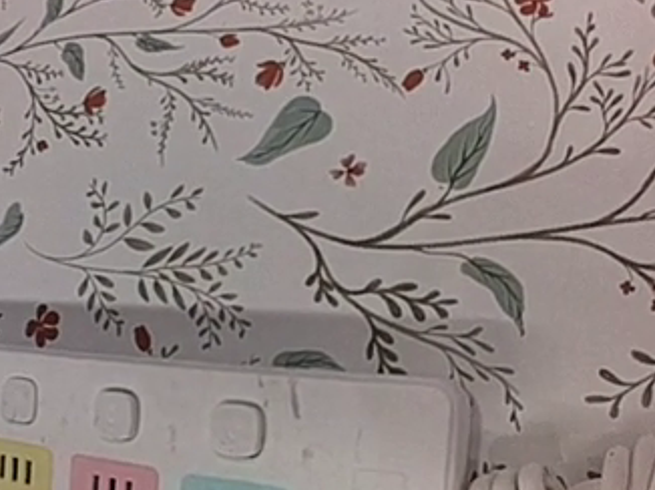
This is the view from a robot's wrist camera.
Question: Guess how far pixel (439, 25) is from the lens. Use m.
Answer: 0.227 metres

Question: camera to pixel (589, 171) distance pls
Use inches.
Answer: 7.9 inches

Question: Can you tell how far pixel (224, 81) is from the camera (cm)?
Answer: 24.8 centimetres

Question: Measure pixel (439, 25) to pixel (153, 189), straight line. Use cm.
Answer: 11.8 centimetres

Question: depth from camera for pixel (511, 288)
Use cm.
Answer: 20.1 centimetres

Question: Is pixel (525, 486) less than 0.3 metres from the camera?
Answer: Yes

